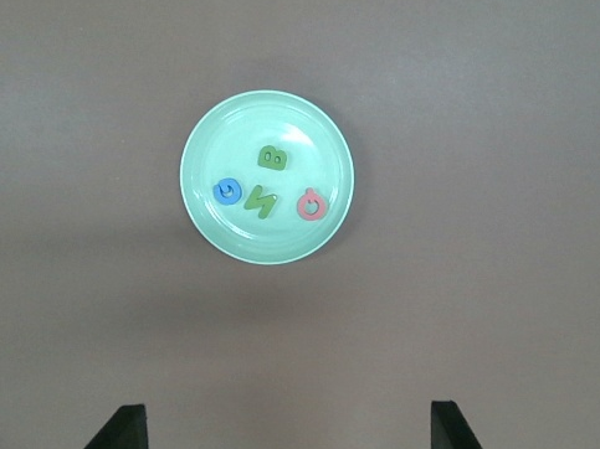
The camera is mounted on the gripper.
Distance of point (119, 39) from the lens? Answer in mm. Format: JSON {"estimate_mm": 562}
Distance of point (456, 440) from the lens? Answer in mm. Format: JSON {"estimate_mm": 120}
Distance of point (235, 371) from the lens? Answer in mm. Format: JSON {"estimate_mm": 619}
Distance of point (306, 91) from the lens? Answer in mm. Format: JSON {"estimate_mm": 557}
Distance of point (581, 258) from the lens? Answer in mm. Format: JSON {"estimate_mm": 564}
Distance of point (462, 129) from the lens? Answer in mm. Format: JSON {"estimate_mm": 550}
